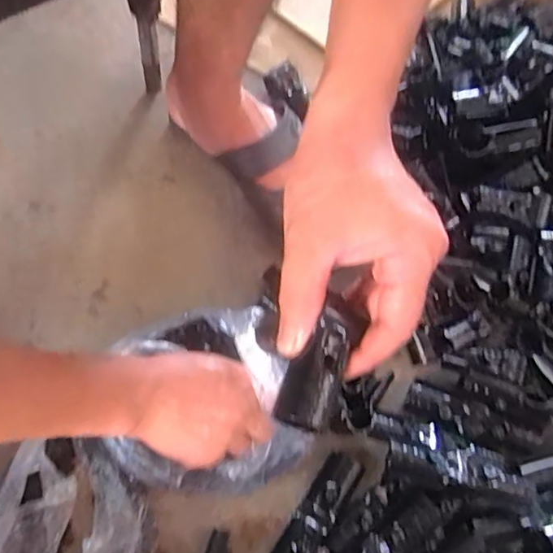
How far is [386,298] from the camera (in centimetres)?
30.1

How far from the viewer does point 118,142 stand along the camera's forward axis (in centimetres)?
65.1

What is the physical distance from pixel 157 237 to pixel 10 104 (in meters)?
0.262

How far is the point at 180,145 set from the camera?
25.61 inches

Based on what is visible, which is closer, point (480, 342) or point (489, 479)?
point (489, 479)

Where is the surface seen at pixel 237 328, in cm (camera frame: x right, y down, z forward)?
(-3.3, 4.3, 42.4)

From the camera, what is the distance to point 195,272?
0.594 m

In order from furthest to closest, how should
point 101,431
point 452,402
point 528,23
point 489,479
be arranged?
point 528,23, point 452,402, point 489,479, point 101,431

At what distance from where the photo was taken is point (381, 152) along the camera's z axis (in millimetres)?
304

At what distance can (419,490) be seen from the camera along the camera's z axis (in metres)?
0.477

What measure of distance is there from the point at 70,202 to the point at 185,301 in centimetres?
17.8

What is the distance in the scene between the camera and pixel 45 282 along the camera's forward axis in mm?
560

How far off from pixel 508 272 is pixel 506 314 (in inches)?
1.67

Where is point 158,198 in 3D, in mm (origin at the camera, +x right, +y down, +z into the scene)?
(-138, -87, 624)

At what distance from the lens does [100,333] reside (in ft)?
1.782

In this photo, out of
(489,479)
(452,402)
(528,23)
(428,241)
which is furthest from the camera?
(528,23)

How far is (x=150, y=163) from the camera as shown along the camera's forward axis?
2.100ft

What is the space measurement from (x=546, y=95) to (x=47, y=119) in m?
0.568

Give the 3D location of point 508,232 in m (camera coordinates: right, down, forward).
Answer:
(0.235, -0.041, 0.589)

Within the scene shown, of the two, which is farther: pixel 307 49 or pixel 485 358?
pixel 307 49

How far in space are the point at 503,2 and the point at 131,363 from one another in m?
0.671

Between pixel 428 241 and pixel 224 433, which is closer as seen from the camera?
pixel 428 241

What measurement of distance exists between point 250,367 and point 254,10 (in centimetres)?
28.2
